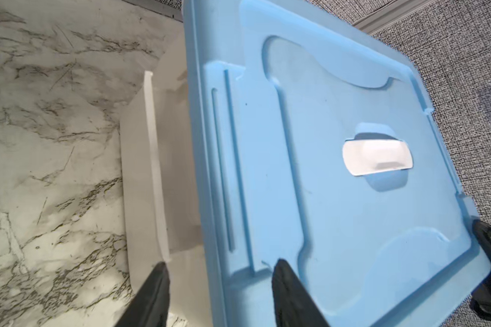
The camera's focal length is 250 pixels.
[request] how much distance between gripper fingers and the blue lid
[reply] 0.128 m
